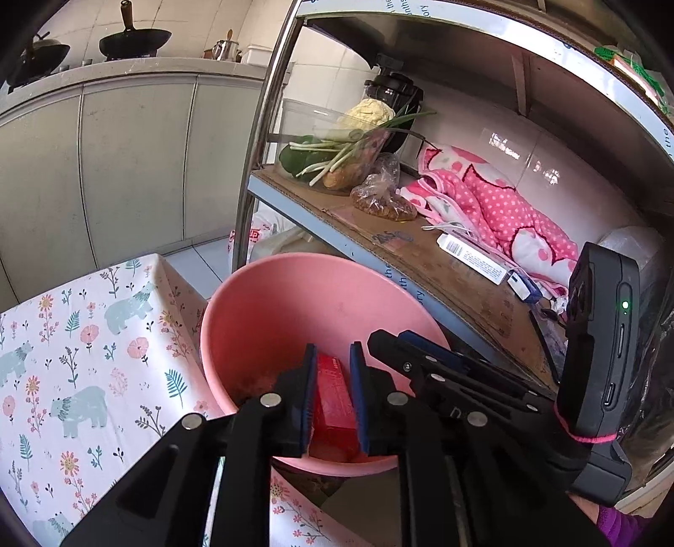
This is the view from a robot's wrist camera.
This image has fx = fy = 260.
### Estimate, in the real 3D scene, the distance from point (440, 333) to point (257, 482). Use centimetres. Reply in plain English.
As the crow flies, point (440, 333) to point (257, 482) is 24.1 centimetres.

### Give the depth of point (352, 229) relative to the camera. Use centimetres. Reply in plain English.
From the viewpoint of this photo, point (352, 229) is 38.7 centimetres away.

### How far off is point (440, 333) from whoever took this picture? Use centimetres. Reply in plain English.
Measured from the camera, point (440, 333) is 25.1 centimetres away.

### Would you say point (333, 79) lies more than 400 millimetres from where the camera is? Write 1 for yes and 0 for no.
1

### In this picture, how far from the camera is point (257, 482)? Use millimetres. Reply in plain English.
The estimated depth of point (257, 482) from the camera is 46 millimetres.

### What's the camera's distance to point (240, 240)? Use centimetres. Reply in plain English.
Point (240, 240) sits 59.4 centimetres from the camera.

